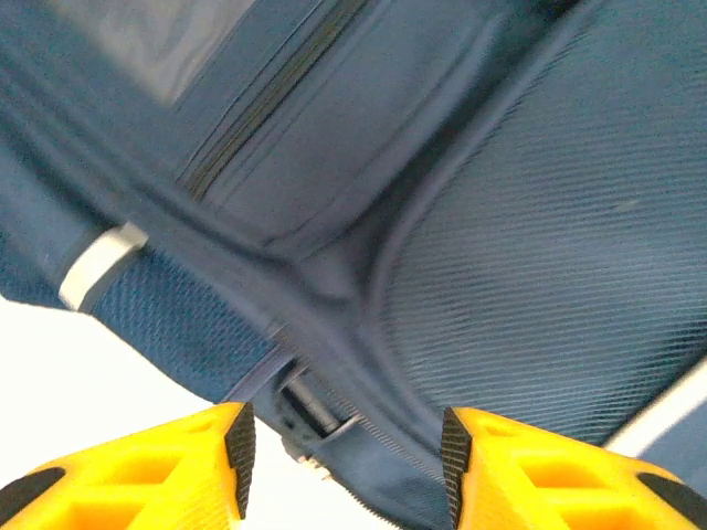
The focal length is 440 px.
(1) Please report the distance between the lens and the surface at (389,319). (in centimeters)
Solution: 14.2 centimeters
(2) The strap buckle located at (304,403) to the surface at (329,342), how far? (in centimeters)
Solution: 3.7 centimeters
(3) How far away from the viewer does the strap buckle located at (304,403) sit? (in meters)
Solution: 0.170 meters
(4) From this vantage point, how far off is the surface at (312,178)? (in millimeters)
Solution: 146 millimeters
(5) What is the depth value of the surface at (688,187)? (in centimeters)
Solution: 13.0 centimeters
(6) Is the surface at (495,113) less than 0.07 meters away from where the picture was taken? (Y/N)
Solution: N
